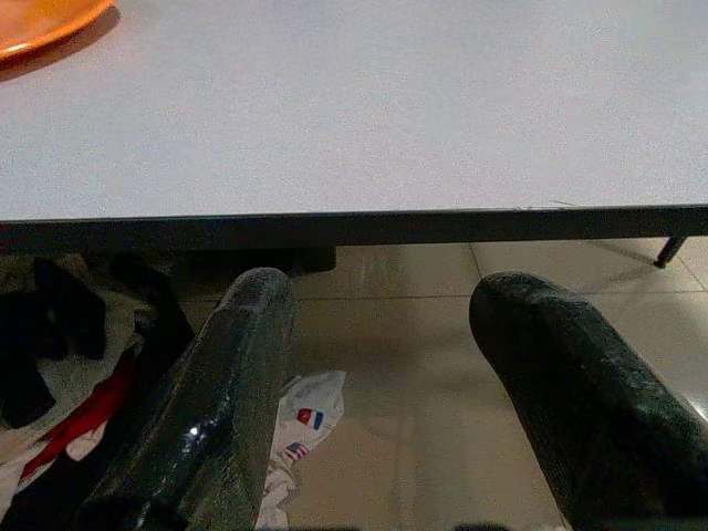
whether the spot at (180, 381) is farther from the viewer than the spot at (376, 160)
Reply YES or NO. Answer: NO
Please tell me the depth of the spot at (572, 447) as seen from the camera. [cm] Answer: Approx. 6.8 cm
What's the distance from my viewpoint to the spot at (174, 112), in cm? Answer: Approx. 21.9 cm
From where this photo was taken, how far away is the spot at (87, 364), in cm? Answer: Approx. 65.4 cm
